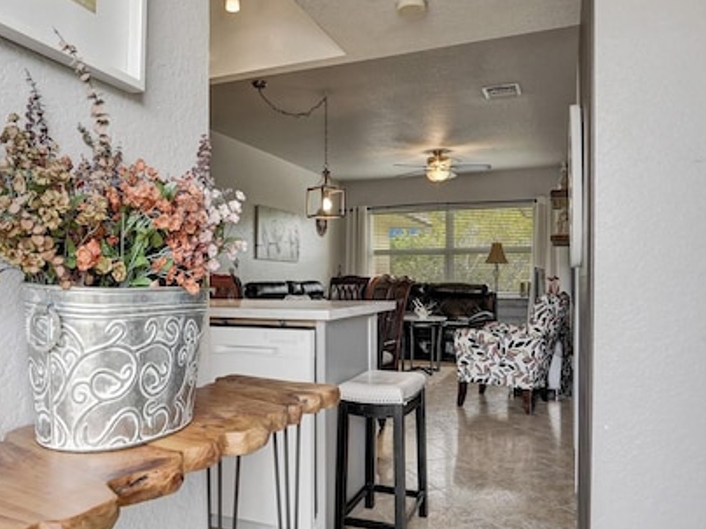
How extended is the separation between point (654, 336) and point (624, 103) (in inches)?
25.4

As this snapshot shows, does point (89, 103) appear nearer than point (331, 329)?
Yes

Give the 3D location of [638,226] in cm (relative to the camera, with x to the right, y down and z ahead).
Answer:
(78, -10, 164)

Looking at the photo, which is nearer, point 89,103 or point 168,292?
point 168,292

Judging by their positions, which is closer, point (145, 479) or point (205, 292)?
point (145, 479)

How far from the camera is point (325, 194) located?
567 cm

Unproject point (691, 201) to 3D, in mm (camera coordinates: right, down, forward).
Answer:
(896, -166, 1592)

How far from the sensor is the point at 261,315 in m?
2.28

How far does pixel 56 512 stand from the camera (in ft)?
1.90

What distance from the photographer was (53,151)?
960 mm

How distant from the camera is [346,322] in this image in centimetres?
252

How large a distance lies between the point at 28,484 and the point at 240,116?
18.0 feet

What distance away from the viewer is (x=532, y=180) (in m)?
8.53

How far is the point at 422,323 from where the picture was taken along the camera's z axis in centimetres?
723

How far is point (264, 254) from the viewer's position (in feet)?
23.8

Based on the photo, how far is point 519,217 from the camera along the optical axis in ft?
28.9

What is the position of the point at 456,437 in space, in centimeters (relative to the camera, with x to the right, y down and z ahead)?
(71, 120, 404)

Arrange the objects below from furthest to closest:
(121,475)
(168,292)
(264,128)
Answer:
(264,128)
(168,292)
(121,475)

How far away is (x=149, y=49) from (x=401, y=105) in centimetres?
441

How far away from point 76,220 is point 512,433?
3921mm

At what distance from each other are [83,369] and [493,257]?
317 inches

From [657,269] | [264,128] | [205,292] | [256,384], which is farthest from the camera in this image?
[264,128]

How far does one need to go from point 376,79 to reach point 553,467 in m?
3.17
